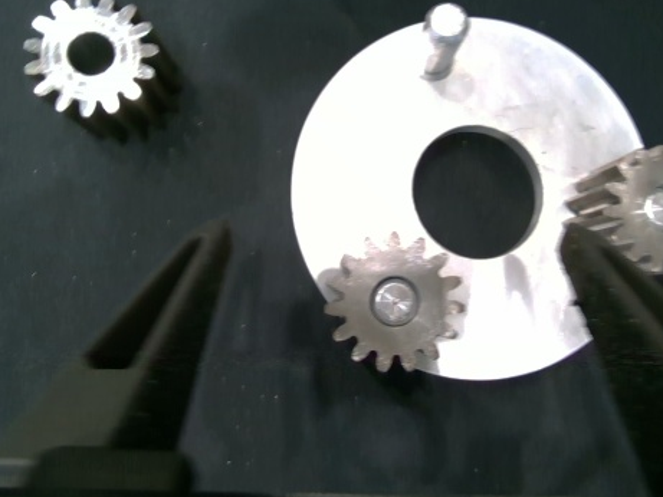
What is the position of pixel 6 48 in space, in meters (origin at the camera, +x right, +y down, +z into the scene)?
(-0.119, -0.074, 0.176)

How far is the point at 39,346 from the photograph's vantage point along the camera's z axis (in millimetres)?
165

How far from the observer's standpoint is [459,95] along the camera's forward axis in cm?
17.0

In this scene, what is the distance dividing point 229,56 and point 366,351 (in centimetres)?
12.0

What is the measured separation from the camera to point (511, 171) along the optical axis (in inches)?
6.91

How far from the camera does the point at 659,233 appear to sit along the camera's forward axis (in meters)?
0.145

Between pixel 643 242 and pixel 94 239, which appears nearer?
pixel 643 242

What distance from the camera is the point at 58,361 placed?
6.51 inches

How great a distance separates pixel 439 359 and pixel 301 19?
13.8cm

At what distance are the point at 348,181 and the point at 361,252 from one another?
26 mm

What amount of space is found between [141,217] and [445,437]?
0.135 m

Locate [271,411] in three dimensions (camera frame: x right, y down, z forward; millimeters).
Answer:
(-21, 58, 166)

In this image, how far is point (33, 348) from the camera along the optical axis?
165 millimetres

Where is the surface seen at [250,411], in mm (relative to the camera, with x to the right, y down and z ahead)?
(-28, 58, 166)

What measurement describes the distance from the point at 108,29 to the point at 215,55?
1.47 inches

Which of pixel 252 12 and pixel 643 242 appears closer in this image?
pixel 643 242

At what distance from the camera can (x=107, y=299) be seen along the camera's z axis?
168 millimetres

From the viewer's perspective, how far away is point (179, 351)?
9.1cm

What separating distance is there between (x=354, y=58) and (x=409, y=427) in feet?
0.447

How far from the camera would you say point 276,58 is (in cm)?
17.8

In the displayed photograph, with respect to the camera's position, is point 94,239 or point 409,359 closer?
point 409,359
